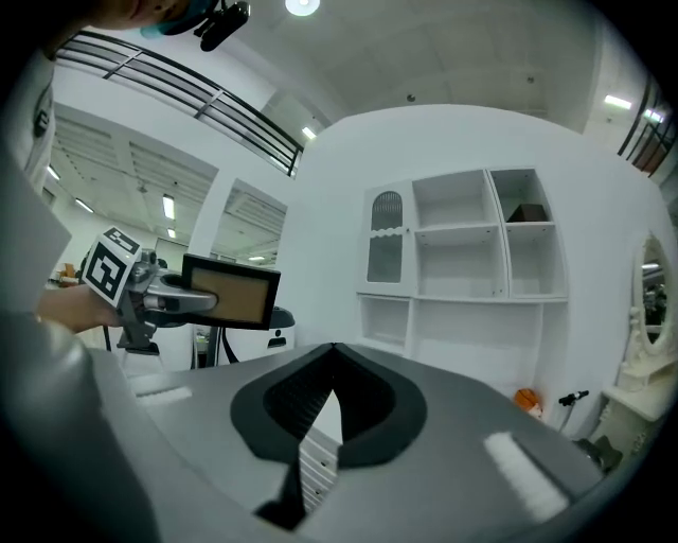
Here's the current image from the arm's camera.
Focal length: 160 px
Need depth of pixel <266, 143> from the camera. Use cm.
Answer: 205.8cm
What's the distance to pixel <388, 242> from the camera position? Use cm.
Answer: 89.4cm
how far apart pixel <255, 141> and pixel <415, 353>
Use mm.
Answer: 3222mm
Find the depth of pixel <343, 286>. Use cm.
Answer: 133.1cm
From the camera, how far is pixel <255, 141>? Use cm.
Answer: 192.0cm
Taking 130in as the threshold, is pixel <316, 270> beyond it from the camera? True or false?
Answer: false
